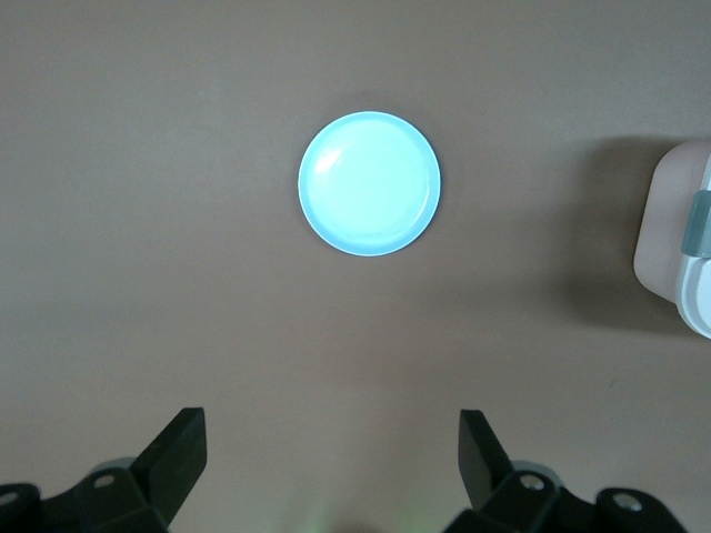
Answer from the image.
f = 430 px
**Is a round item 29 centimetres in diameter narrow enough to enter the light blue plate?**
No

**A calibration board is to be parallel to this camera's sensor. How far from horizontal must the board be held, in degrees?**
12°

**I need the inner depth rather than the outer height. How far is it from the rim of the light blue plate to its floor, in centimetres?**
1 centimetre

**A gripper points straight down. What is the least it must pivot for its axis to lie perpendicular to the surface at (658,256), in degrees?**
82°

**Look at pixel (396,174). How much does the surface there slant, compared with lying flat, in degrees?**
3°

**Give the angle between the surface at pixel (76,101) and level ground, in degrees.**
0°

